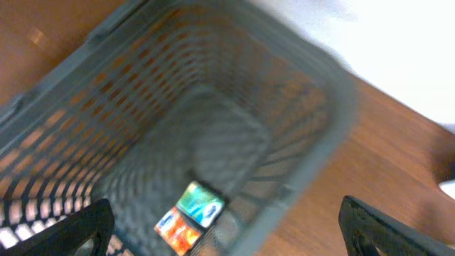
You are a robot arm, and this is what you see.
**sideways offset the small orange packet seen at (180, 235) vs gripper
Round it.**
Left by 0.09m.

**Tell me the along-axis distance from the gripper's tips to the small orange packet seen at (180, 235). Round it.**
0.23m.

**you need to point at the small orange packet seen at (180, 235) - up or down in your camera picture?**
Down.

